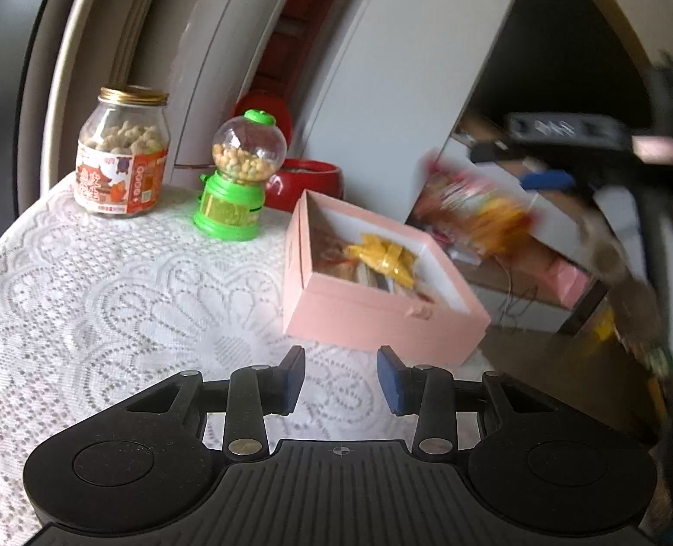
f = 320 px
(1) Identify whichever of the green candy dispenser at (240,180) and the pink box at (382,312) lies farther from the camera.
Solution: green candy dispenser
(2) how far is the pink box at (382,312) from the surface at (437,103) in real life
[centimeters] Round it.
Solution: 89
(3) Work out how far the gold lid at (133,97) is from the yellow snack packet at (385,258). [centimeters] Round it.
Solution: 32
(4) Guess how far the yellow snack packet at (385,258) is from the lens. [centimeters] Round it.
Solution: 34
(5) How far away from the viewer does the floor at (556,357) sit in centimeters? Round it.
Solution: 171
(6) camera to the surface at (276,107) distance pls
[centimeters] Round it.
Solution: 75
